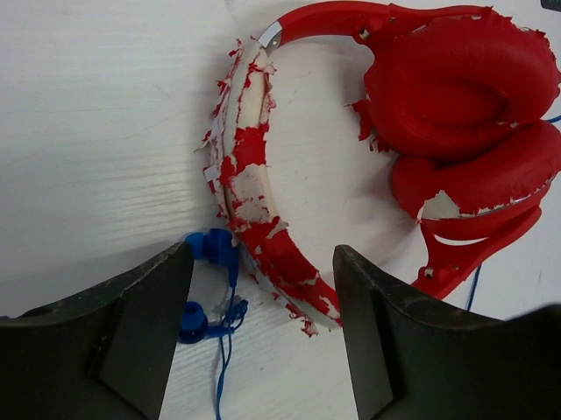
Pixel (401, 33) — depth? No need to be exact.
roughly 18 centimeters
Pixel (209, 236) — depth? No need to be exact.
roughly 16 centimeters
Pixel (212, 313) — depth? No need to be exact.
roughly 16 centimeters
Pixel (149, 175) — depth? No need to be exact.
roughly 15 centimeters
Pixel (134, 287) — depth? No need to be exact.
roughly 9 centimeters
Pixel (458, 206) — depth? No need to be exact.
roughly 17 centimeters
